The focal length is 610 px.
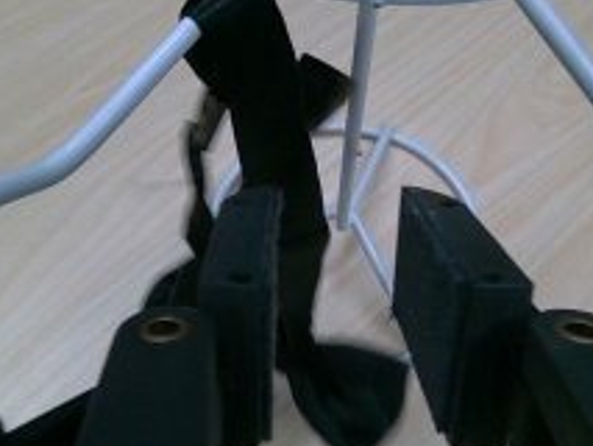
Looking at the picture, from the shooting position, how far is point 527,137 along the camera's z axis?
1.087ft

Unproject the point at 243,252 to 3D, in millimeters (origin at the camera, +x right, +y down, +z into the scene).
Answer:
(-8, 4, 87)

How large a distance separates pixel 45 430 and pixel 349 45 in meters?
0.324

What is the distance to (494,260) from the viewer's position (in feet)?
0.282

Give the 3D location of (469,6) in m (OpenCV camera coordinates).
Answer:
(0.107, -0.134, 0.378)

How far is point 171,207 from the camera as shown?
0.307 m

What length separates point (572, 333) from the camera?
0.075 meters

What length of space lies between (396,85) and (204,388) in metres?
0.306

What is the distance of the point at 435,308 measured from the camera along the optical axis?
90 mm

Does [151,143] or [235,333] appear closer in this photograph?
[235,333]

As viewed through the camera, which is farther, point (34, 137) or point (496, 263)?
point (34, 137)

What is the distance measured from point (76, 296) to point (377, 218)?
15.0cm

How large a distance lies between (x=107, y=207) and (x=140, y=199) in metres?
0.017

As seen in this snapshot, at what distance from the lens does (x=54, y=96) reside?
34.2 centimetres

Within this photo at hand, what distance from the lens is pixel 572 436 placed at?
0.206 ft

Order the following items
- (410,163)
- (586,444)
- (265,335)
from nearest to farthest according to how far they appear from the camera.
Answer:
(586,444) → (265,335) → (410,163)

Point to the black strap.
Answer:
(265, 115)

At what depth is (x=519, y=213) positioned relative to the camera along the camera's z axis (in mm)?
308
